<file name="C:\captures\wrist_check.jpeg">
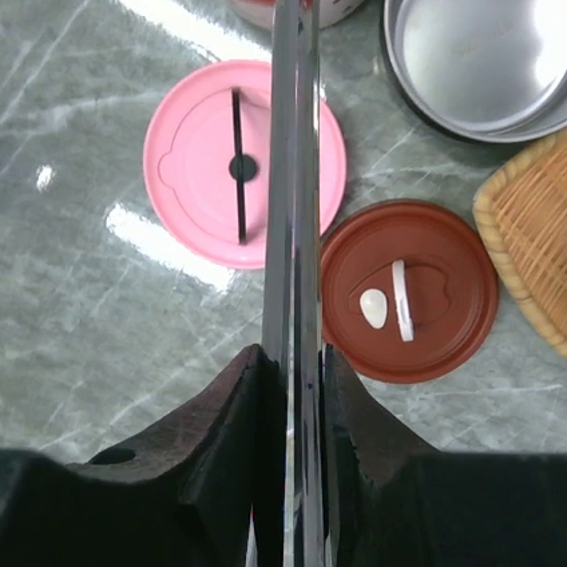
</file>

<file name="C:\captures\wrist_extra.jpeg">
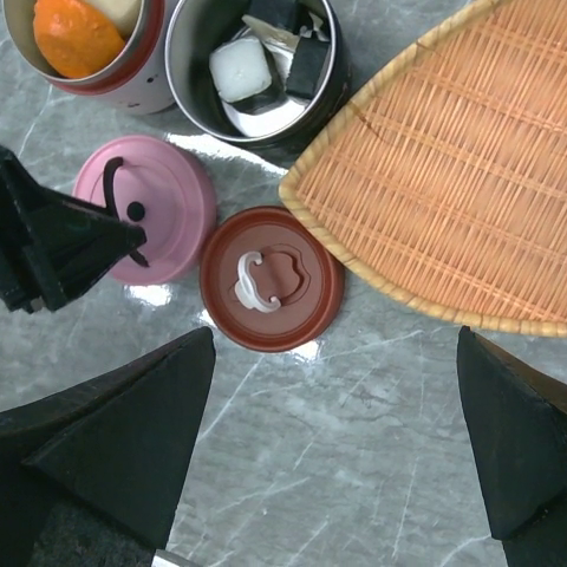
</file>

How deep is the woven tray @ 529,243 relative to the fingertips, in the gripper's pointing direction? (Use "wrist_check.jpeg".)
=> 135 mm or so.
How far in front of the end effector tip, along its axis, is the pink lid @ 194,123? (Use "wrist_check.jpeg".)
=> 194 mm or so.
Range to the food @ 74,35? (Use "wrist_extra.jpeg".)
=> 287 mm from the camera.
